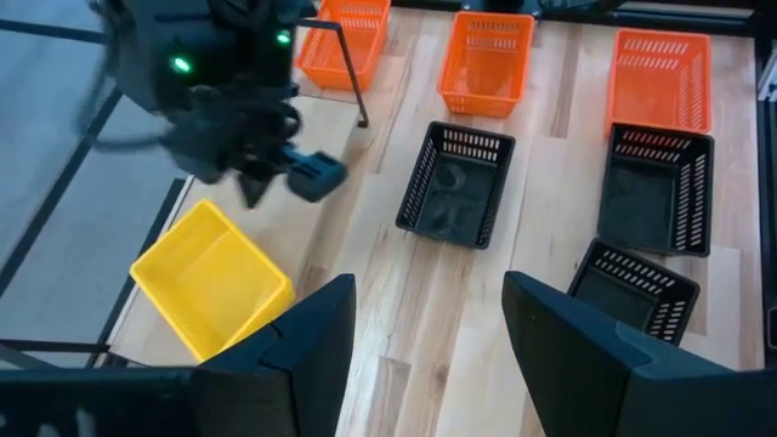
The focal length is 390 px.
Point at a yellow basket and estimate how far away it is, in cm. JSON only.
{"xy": [220, 291], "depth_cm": 47.3}
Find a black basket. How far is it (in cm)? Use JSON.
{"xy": [657, 194], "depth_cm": 49.8}
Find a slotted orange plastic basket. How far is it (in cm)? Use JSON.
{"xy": [322, 61], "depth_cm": 63.7}
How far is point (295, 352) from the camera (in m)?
0.06
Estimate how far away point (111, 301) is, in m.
1.47
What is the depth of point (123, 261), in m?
1.52
